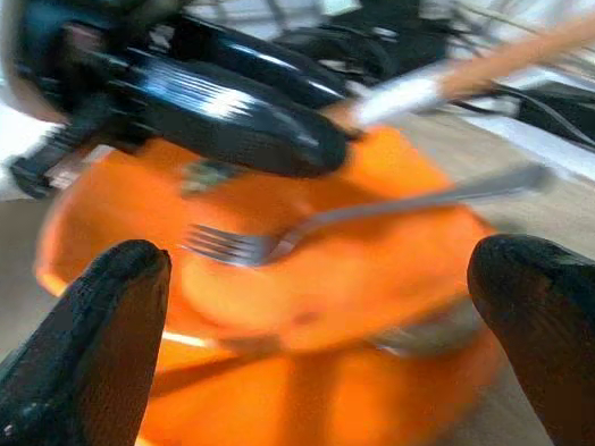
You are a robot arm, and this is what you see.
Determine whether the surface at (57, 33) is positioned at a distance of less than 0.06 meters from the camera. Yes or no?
No
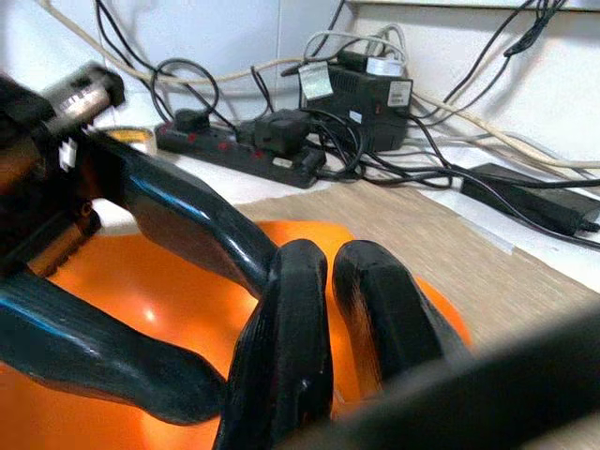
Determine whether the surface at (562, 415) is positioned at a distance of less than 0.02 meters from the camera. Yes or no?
No
